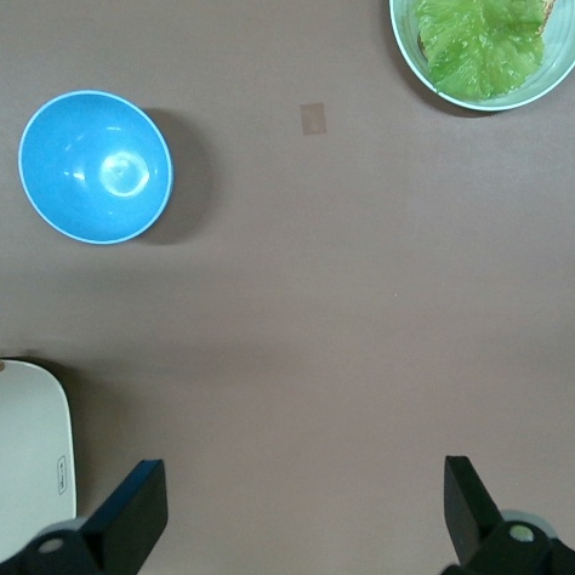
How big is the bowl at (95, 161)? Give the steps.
Real span ~ 13.4 cm
Edge pixels: (43, 218), (146, 115)
Span in pixels = sqrt((146 - 43)**2 + (218 - 115)**2) = 146 px
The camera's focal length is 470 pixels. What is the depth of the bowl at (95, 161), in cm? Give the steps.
Depth = focal length * real span / span in pixels = 470 * 13.4 / 146 = 43.1 cm
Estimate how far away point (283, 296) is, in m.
0.503
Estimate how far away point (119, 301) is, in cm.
49.7
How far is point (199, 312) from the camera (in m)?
0.502
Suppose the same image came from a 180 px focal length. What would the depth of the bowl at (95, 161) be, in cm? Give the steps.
Depth = focal length * real span / span in pixels = 180 * 13.4 / 146 = 16.5 cm
